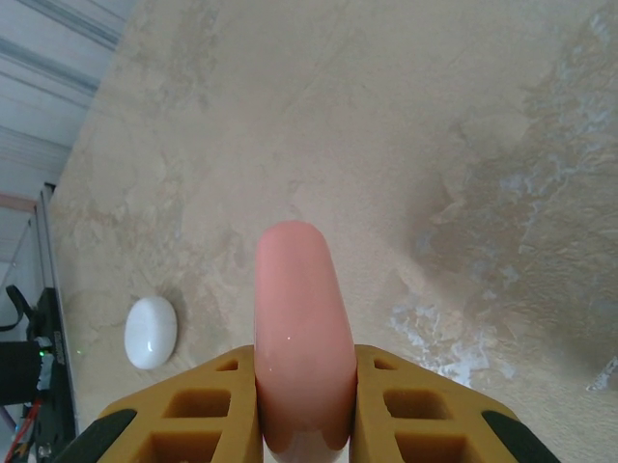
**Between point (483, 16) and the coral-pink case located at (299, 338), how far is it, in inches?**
About 6 inches, straight-line.

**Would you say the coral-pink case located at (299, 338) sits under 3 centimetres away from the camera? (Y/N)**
N

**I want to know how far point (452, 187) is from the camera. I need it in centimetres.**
Roughly 15 centimetres.

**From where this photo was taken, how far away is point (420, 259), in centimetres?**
15 centimetres or so.

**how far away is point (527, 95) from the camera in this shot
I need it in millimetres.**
The depth is 138 millimetres.

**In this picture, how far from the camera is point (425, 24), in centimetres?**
17 centimetres.

